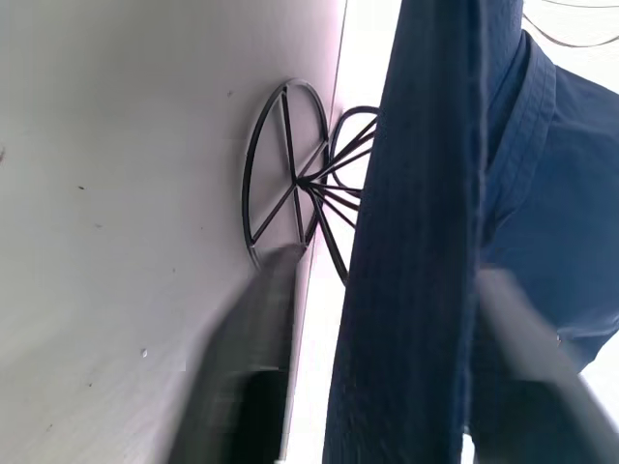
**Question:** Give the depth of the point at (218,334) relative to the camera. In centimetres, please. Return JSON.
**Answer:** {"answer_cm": 7}

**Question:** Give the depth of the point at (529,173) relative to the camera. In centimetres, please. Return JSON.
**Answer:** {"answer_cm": 15}

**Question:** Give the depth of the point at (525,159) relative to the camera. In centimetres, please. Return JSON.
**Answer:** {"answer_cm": 15}

